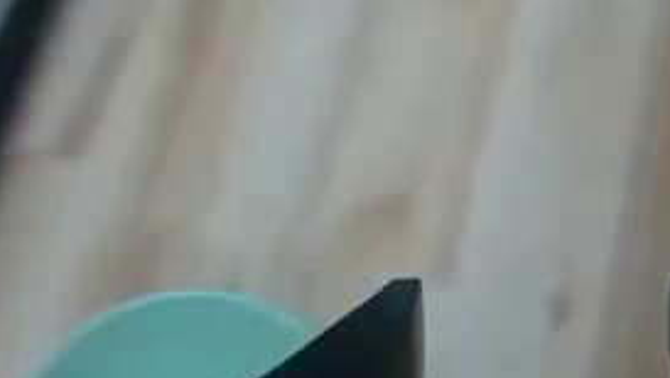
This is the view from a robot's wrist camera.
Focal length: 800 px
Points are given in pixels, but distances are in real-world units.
Question: How far is the point at column 273, row 354 located from the point at column 624, row 268?
Answer: Approximately 158 millimetres.

Question: The point at column 146, row 236 — depth?
Answer: Approximately 414 millimetres.

Question: What's the distance to the point at column 273, row 354 from the camera position?
Answer: Approximately 327 millimetres.

Question: depth of the point at column 541, row 374
Answer: Approximately 344 millimetres.

Question: In the actual world, the point at column 658, row 204 is how far from the point at column 482, row 320?
Answer: Approximately 98 millimetres.

Question: For this image, determine the depth of the point at column 658, row 204.
Answer: Approximately 350 millimetres.

